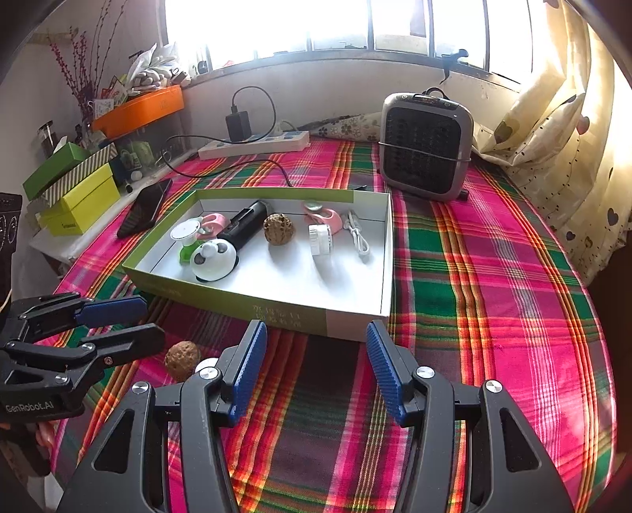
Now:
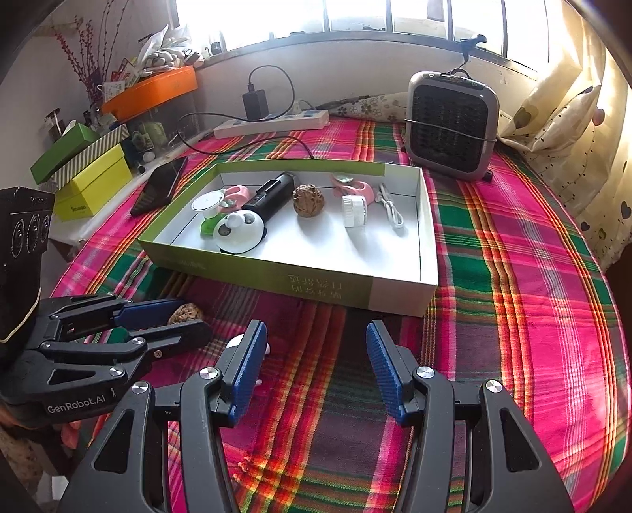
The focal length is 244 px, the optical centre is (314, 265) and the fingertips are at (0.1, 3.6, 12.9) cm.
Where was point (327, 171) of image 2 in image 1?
[299, 198]
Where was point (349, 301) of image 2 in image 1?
[309, 329]
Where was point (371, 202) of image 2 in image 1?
[338, 230]
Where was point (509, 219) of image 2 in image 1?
[482, 239]
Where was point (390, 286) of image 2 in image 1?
[343, 317]
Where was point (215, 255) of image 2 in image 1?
[189, 285]
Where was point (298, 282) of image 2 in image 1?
[261, 312]
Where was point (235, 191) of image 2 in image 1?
[212, 219]
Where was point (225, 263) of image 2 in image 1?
[199, 292]
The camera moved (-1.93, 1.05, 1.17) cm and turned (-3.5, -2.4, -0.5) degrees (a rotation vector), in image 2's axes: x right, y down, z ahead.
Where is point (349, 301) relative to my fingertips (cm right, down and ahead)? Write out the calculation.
In image 1: (309, 329)
Lens distortion: small
Corrected for the turn = (309, 329) rotated by (3.5, 2.4, 0.5) degrees = (319, 313)
Shift in x = 319 - 349 = -30 px
Pixels from centre = 319 - 314 = 5 px
Depth = (focal length × move right - pixels from centre × move ahead) / shift = (244 × (-1.93) - 5 × 1.17) / (-30) = (-470.92 - 5.85) / (-30) = -476.77 / (-30) = 15.9 cm
Right of the camera = (x - centre x) × depth / focal length = (349 - 314) × 15.9 / 244 = 2.3 cm
Down from the camera = (y - centre y) × depth / focal length = (301 - 265) × 15.9 / 244 = 2.3 cm
From the fingertips = (right, down, depth) - fingertips = (2.3, 2.3, 15.9) - (0.1, 3.6, 12.9) = (2.2, -1.3, 3.0) cm
Would the fingertips close on that exact spot? no
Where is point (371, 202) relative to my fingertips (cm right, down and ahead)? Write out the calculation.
In image 1: (338, 230)
Lens distortion: too large to triangulate
Estimated depth ≈ 22.2 cm
Right of the camera ≈ 5.4 cm
Down from the camera ≈ -6.0 cm
From the fingertips = (right, down, depth) - fingertips = (5.4, -6.0, 22.2) - (0.1, 3.6, 12.9) = (5.3, -9.6, 9.3) cm
Would the fingertips close on that exact spot? no
